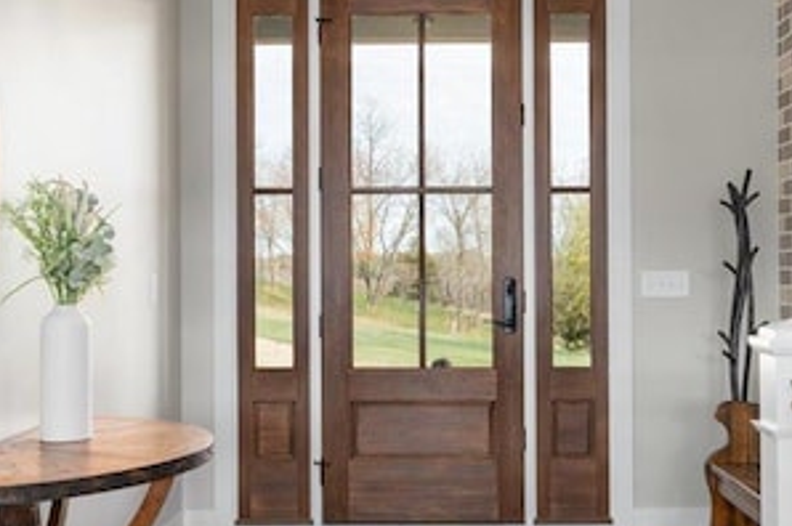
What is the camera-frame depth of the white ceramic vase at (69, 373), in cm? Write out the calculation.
Edge pixels: (65, 304), (65, 443)
Physical size parallel to the image plane ~ 33.1 cm
Apparent size = 443 - 304 = 139 px
Focal length ~ 1050 px
Distance from the camera = focal length * physical size / apparent size = 1050 * 33.1 / 139 = 250.0 cm
